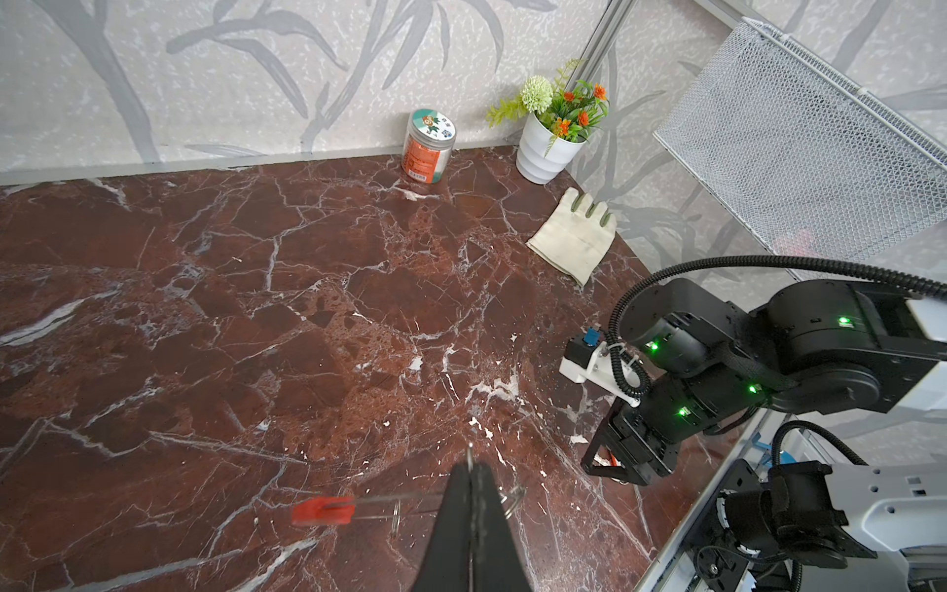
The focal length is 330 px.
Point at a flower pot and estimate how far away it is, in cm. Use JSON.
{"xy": [540, 165], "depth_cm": 69.8}
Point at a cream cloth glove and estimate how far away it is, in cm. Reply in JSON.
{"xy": [573, 237], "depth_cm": 67.6}
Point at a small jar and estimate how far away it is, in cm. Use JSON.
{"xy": [432, 134], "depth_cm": 55.3}
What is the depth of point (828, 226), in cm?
51.4
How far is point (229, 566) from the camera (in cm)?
28.3
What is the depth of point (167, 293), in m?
0.373
